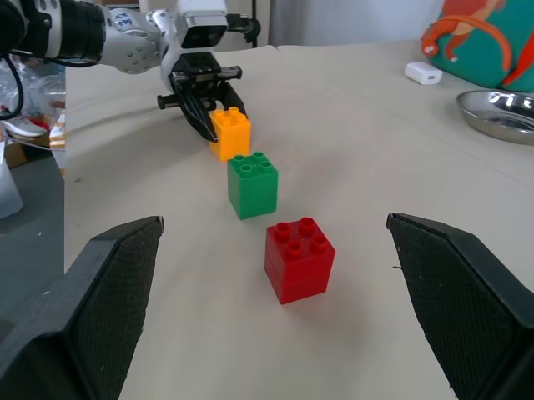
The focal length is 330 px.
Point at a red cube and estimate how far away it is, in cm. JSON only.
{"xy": [299, 259], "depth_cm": 18.7}
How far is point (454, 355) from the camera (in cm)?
7.1
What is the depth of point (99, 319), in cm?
6.3
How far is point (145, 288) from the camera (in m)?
0.086
